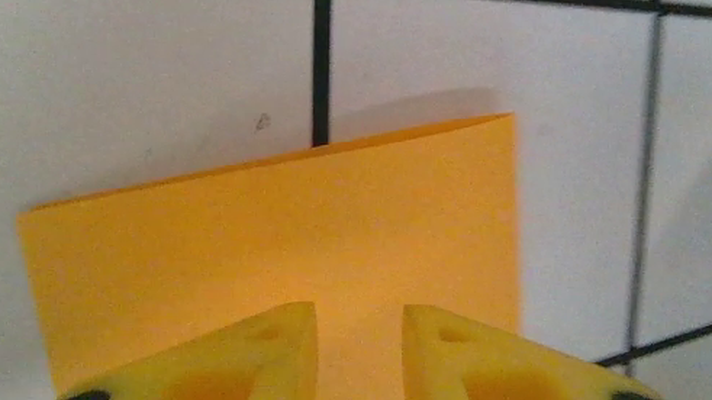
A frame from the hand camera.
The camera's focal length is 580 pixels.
Could you estimate how far the orange-yellow sheet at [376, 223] is from the fingertips of the gripper in centimeters? Return JSON. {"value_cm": 2.9}
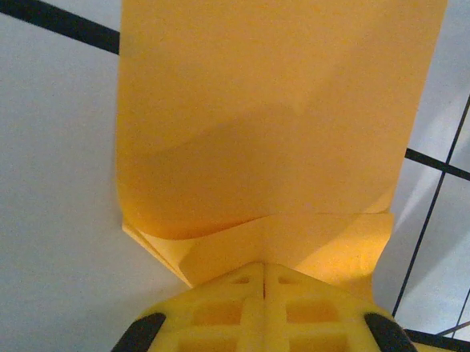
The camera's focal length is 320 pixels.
Could you estimate how far the strip at [20, 6] is from the fingertips of the gripper in centimeters? Return JSON. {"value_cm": 8.3}
